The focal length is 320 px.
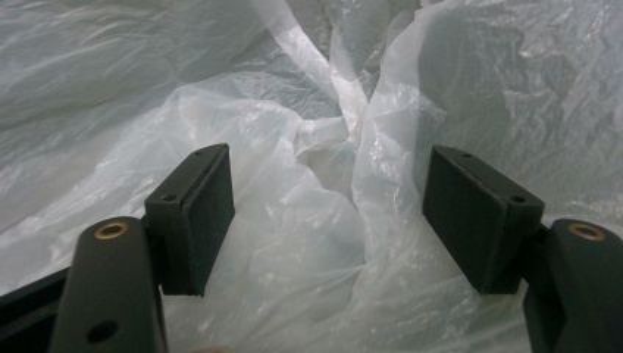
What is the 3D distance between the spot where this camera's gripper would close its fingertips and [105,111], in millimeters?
240

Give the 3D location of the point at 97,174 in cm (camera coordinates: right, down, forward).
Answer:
(-17.0, -0.2, 25.1)

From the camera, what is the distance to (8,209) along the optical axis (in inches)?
9.58

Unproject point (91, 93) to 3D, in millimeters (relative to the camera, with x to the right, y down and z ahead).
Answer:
(-184, -69, 264)

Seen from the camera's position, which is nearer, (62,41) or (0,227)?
(0,227)

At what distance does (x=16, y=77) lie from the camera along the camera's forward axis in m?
0.26

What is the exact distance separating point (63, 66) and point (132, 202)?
13.4cm

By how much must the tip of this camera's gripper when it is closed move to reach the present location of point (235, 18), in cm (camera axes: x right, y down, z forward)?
(-7.3, -13.8, 17.9)

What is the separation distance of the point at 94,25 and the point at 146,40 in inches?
1.82

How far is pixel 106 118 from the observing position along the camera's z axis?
263 mm

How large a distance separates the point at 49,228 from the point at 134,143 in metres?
0.09

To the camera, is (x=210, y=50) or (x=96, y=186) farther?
(x=210, y=50)

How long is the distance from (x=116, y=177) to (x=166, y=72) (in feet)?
0.32

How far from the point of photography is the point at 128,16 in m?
0.28

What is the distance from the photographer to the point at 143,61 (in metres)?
0.27

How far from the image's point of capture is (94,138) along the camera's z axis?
0.847ft

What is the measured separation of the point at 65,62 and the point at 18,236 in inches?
5.70

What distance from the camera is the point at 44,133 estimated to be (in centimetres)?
25.6

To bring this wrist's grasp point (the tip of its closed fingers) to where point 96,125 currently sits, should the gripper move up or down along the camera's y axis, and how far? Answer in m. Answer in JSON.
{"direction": "up", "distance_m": 0.037}

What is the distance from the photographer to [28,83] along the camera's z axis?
262 millimetres

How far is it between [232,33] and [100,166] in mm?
159

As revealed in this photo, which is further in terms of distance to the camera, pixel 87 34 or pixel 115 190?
pixel 87 34

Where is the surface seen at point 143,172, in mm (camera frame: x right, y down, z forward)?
(-132, -3, 250)

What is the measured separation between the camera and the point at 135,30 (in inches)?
10.92
